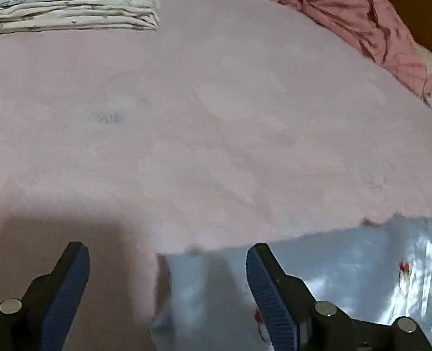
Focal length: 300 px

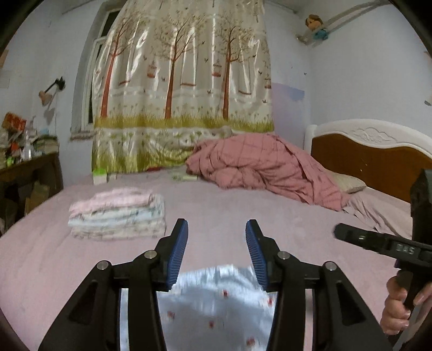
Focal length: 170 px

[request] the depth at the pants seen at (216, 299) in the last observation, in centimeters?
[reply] 25.9 centimeters or so.
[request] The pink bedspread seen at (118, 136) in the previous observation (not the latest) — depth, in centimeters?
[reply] The camera is 21.4 centimeters from the pink bedspread seen at (118, 136) in the previous observation (not the latest).
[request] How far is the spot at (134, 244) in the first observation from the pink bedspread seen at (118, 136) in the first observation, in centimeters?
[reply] ~8.9 centimeters
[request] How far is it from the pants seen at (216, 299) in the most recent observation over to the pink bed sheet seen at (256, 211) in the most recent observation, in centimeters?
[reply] My estimate is 45.9 centimeters.
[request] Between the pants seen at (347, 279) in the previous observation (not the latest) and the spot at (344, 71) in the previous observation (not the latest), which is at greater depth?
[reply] the spot at (344, 71) in the previous observation (not the latest)
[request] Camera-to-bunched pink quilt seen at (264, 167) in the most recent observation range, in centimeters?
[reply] About 93.1 centimeters.
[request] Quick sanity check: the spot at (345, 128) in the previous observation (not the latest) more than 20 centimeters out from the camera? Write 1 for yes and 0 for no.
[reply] 1
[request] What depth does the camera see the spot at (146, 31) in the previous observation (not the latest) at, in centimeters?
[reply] Depth: 35.5 centimeters.
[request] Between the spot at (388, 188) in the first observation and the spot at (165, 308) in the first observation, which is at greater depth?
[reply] The spot at (388, 188) in the first observation, I'd say.
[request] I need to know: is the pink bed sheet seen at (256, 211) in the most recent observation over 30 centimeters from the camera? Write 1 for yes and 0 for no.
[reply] 1
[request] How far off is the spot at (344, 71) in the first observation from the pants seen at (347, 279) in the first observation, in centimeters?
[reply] I'd say 50.9 centimeters.
